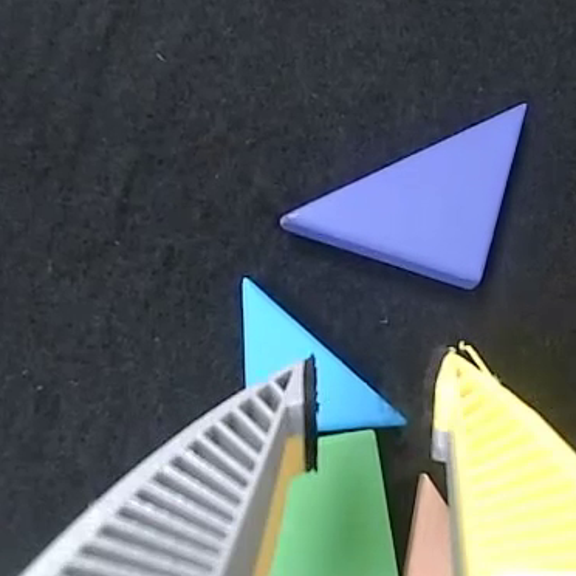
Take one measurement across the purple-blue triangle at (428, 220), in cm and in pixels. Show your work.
Physical span ~ 3.2 cm
Edge pixels: (401, 161), (460, 286)
Span in the image = sqrt((460 - 401)**2 + (286 - 161)**2) = 138 px
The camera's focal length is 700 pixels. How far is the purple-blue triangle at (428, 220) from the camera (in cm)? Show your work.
Depth = focal length * physical span / span in the image = 700 * 3.2 / 138 = 16.2 cm
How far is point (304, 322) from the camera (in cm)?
16.2
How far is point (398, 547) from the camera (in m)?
0.150
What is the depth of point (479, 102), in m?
0.179
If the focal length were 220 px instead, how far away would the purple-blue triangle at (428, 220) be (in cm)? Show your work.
Depth = focal length * physical span / span in the image = 220 * 3.2 / 138 = 5.1 cm
